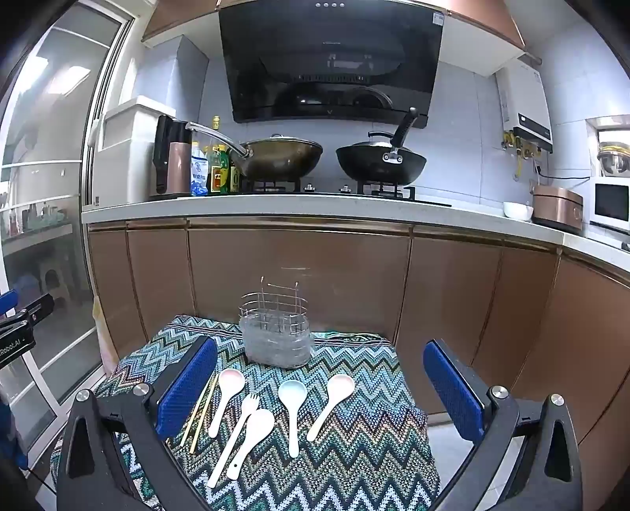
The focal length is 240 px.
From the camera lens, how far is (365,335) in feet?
1.973

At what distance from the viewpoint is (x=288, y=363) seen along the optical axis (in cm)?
45.9

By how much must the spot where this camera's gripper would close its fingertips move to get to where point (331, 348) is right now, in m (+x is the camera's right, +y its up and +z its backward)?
(0.024, -0.151, -0.412)

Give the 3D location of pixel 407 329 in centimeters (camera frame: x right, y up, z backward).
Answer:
(23.6, -16.9, -61.6)

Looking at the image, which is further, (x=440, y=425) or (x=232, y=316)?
(x=440, y=425)

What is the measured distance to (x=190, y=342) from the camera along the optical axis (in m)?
0.509

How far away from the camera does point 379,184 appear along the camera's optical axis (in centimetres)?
77.3

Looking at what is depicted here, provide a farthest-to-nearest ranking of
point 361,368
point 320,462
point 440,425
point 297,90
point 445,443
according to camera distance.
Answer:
point 297,90
point 440,425
point 445,443
point 361,368
point 320,462

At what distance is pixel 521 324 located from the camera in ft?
1.970

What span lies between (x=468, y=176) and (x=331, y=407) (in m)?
1.189

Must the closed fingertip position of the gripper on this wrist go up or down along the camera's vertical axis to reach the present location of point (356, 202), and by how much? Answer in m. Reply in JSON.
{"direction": "up", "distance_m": 0.181}

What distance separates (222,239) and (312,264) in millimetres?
233

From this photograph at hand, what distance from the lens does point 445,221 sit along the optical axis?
515 millimetres

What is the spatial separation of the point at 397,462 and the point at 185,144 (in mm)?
911

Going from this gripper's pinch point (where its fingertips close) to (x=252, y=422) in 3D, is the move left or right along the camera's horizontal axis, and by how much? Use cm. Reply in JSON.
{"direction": "left", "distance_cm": 10.8}

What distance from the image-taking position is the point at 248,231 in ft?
1.829

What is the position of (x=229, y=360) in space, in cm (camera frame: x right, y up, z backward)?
(-19.7, -20.0, -47.0)

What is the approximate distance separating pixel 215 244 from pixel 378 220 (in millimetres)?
399

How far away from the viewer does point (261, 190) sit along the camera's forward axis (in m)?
0.805

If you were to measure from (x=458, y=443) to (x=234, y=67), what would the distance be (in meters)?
1.762

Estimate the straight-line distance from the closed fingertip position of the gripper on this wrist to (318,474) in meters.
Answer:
0.266

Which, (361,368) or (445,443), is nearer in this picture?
(361,368)

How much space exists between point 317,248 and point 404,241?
208 mm

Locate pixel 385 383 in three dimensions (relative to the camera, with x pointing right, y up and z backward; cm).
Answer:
(12.7, -22.7, -42.5)

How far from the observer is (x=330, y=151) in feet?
3.326

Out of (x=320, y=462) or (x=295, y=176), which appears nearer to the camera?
(x=320, y=462)

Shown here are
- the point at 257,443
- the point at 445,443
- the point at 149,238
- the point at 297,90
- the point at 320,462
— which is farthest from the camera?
the point at 297,90
